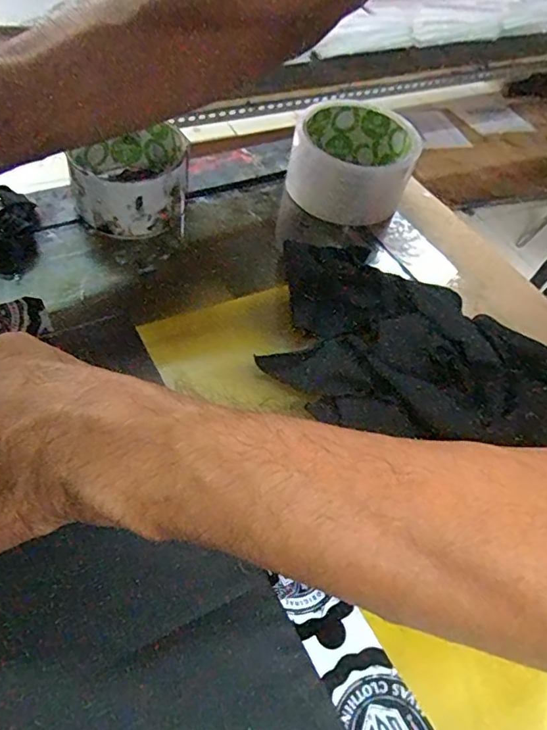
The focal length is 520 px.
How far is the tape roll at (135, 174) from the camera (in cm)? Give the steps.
Endpoints: (70, 181), (188, 181)
Real span ≈ 8.4 cm
Span in pixels = 188 − 70 = 118 px
Depth = focal length × real span / span in pixels = 520 × 8.4 / 118 = 37.0 cm
